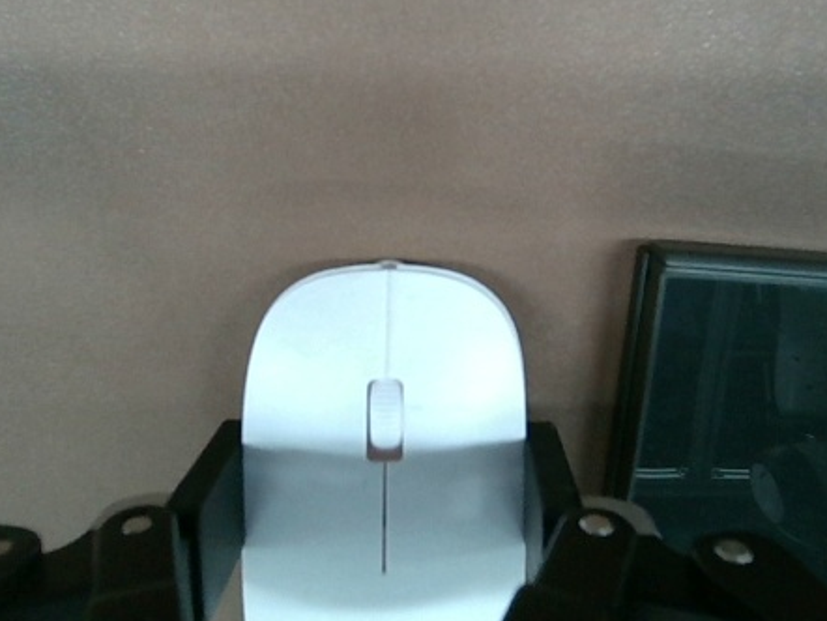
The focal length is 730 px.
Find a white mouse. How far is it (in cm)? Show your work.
Location: (386, 388)
Opposite edges: (244, 456), (522, 456)
Size in the image = 522 - 244 = 278 px
Physical size ~ 5.6 cm
Distance from the camera = focal length * physical size / size in the image = 730 * 5.6 / 278 = 14.7 cm
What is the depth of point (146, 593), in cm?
9.1
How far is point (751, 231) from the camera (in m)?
0.15
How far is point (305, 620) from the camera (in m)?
0.15
